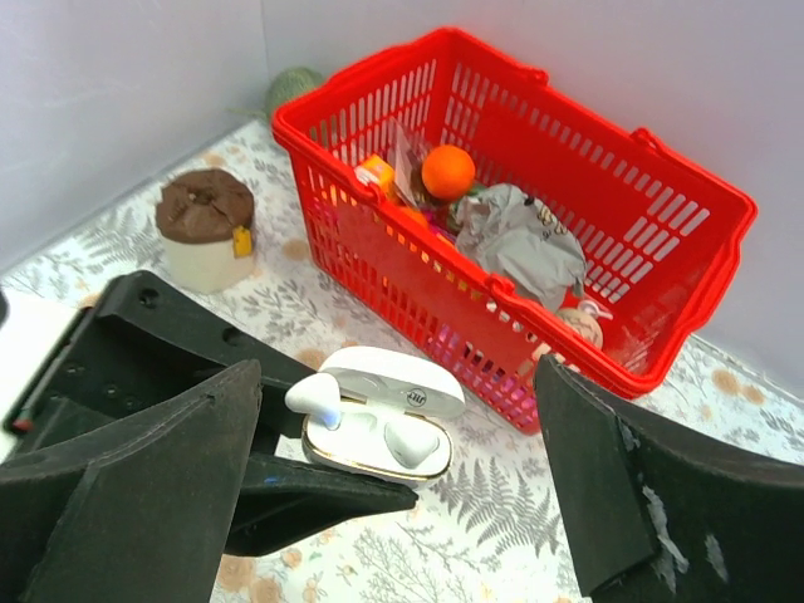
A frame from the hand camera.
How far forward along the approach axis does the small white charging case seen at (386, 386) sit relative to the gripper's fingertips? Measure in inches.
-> 0.3 inches
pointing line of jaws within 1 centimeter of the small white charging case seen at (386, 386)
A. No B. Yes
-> A
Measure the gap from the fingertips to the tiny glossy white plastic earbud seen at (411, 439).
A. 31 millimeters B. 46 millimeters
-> A
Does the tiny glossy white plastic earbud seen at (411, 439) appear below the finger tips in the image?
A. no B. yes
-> B
